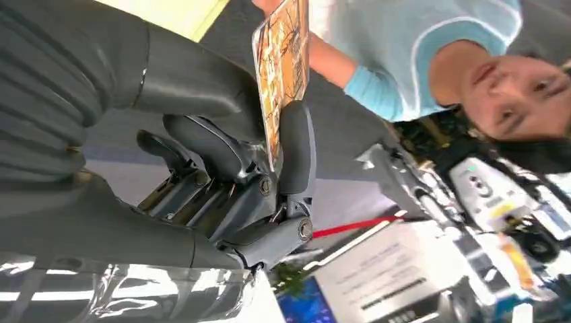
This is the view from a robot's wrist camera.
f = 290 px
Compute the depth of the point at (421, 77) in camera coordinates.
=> The depth is 74.2 cm.
